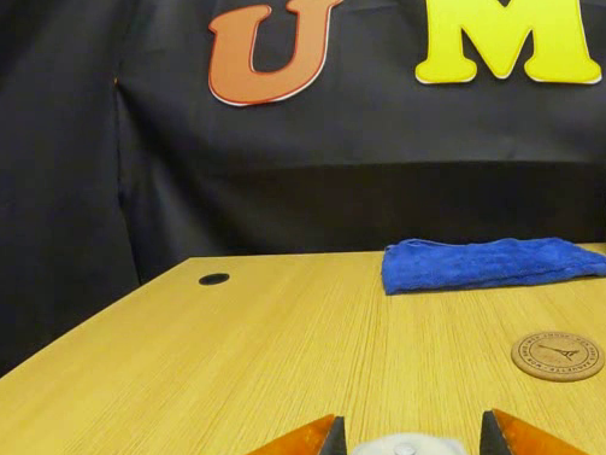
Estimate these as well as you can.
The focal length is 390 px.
Prompt: Is the round brown coaster seen at (557, 354) nearer the camera than the folded blue towel seen at (492, 263), or is it the reverse? Reply in plain English.
Response: The round brown coaster is nearer.

Prompt: Is the light wooden counter seen at (228, 366) nearer the camera than point (388, 284), or is it the reverse? Reply in plain English.
Response: The light wooden counter seen at (228, 366) is nearer.

Prompt: Is point (129, 178) nearer the camera than point (315, 286), or is it the reverse? Reply in plain English.
Response: Point (315, 286) is nearer.

